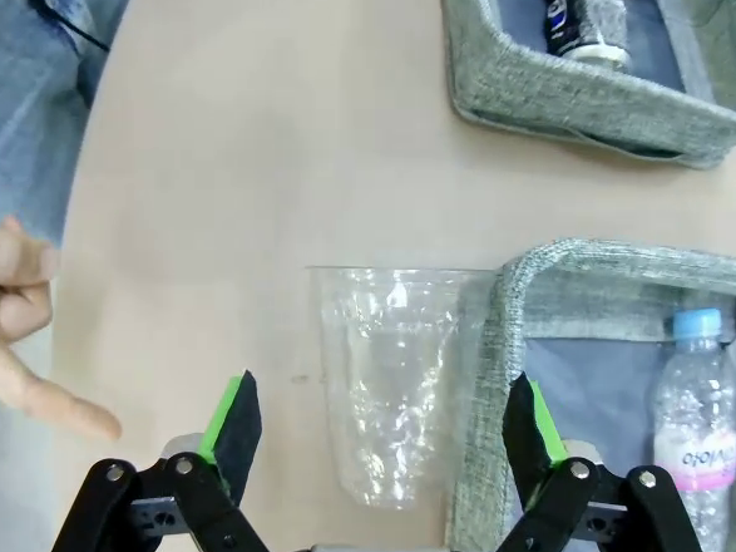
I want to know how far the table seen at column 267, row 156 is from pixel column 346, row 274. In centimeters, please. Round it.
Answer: 9cm
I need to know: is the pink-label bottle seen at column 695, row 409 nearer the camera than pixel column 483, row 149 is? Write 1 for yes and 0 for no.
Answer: 1
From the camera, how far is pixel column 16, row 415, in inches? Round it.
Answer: It's 42in away.
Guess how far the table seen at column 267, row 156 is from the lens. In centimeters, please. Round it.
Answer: Maybe 26cm.
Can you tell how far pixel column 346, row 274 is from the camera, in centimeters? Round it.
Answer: Roughly 25cm.
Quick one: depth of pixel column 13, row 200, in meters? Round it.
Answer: 0.32m, roughly.
